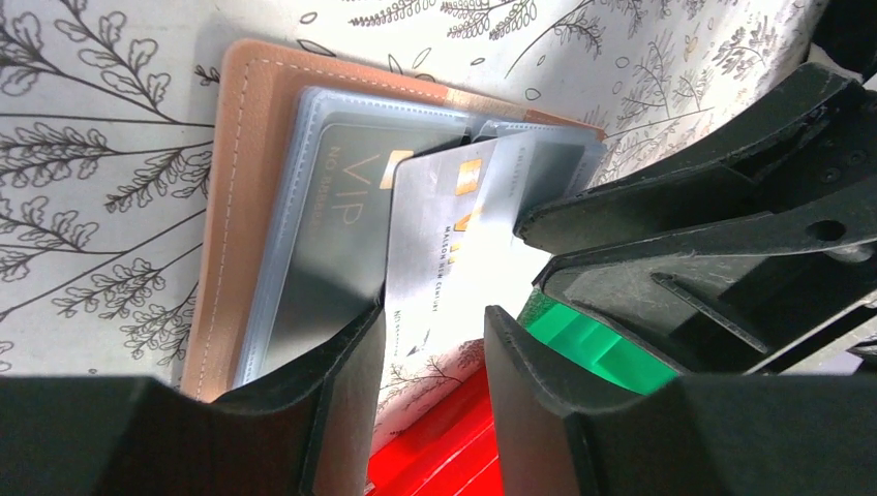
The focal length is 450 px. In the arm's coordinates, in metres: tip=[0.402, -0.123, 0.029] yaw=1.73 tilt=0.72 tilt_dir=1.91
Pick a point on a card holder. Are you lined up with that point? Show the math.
Card holder: at (269, 71)
Where the gripper would land if lowered straight down: (418, 294)
Error right in the picture ≈ -0.030 m
Error up in the picture ≈ 0.083 m
Picture right, in the arm's axes = (cos(yaw), sin(yaw)) = (cos(1.73), sin(1.73)) = (-0.159, 0.987)
Picture up, in the arm's axes = (-sin(yaw), cos(yaw)) = (-0.987, -0.159)
Move = error right × picture right + error up × picture up = -0.030 × (-0.159, 0.987) + 0.083 × (-0.987, -0.159) = (-0.077, -0.043) m
Target = tip + move = (0.402, -0.123) + (-0.077, -0.043) = (0.325, -0.166) m
Length of the move = √((-0.077)² + (-0.043)²) = 0.088 m
Lined up (within 0.02 m)? 0.088 ≥ 0.02, so no
